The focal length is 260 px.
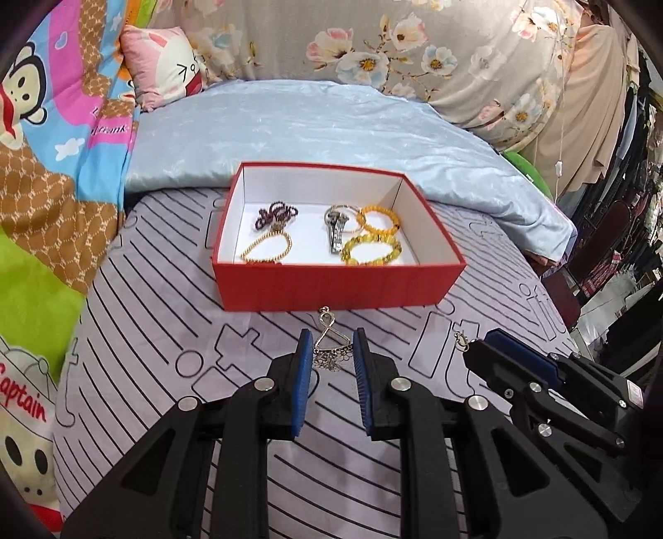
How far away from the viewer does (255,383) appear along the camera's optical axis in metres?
0.078

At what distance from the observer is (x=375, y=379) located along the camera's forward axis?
8.2 cm

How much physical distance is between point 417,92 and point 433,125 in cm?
26.2

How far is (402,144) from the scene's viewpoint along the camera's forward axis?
0.539 meters

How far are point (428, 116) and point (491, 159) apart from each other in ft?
1.110

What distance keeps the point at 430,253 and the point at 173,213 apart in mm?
341

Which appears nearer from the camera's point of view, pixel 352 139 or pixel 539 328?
pixel 539 328

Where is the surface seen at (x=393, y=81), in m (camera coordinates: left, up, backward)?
(-0.275, 0.832, -0.885)

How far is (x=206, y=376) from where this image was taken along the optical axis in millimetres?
176

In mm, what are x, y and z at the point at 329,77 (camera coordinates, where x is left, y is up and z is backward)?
(9, 817, -861)

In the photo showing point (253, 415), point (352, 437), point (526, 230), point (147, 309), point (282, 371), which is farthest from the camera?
point (526, 230)

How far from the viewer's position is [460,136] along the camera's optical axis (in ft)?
2.805

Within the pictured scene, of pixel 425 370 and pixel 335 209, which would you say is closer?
pixel 425 370

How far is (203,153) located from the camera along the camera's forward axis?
1.141ft

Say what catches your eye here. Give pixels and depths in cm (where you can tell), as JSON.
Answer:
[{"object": "striped grey bedspread", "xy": [166, 332], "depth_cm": 19.1}, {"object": "red box", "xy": [340, 286], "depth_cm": 21.4}, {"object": "floral cover", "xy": [414, 54]}, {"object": "pale blue quilt", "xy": [315, 133], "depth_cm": 47.6}, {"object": "pink cartoon pillow", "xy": [166, 62]}, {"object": "silver filigree earring", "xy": [330, 350]}]

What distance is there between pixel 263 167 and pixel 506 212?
1.665ft

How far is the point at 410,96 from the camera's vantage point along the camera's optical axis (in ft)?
3.100

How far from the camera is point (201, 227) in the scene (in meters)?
0.286
